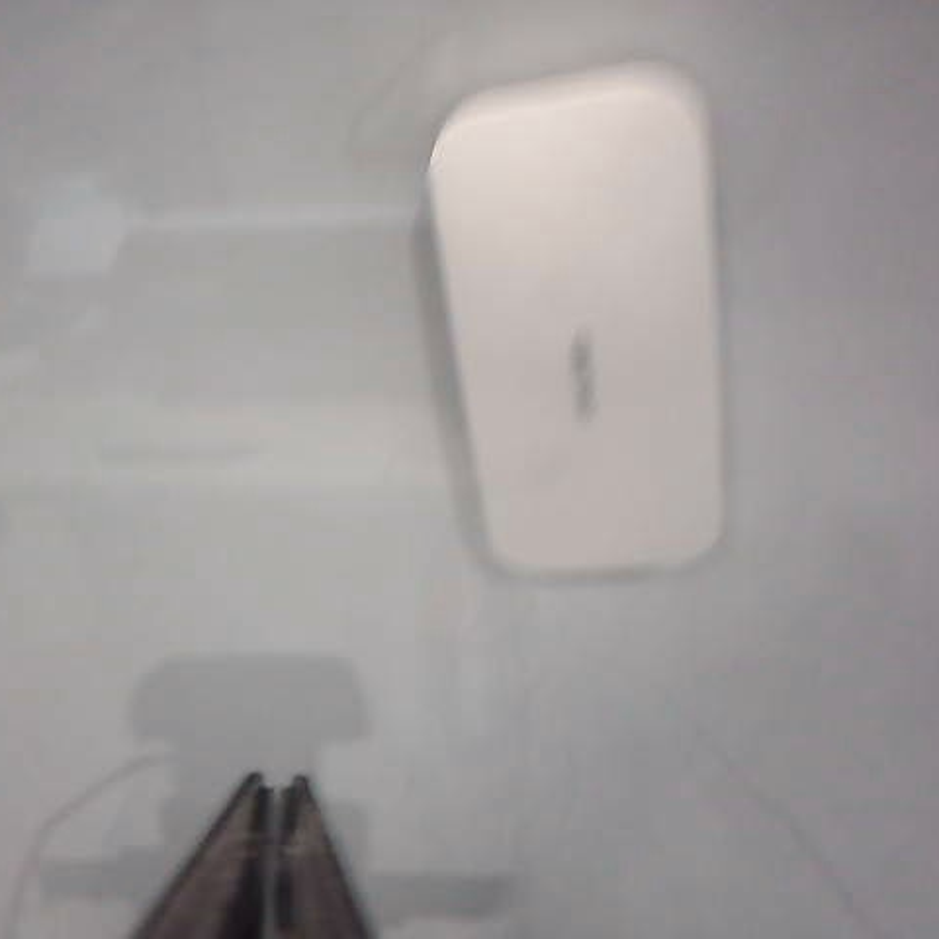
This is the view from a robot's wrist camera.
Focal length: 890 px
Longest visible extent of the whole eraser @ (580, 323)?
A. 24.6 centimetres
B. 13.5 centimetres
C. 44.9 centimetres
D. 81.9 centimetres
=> B. 13.5 centimetres
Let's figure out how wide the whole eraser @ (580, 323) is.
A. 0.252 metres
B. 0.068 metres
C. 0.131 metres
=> B. 0.068 metres
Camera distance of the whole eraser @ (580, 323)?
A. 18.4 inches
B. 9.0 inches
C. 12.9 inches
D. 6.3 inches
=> B. 9.0 inches
